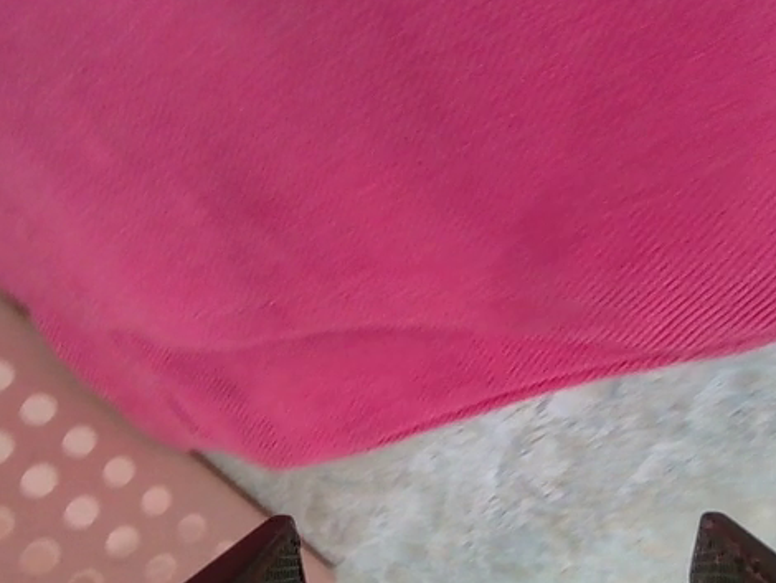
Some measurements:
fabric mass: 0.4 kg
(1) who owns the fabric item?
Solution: can't tell from the photo
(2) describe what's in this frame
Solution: A bright pink ribbed fabric covers most of the view, over a mottled pale grey surface and a pinkish-tan surface with light dots, with two dark gripper tips at the bottom edge.
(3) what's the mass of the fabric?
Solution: 0.4 kg
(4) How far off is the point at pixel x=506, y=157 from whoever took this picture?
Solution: ~4 inches
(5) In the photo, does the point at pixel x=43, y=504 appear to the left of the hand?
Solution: Yes
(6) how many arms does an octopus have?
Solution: eight
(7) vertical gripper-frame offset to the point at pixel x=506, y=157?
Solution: Up by 2 inches
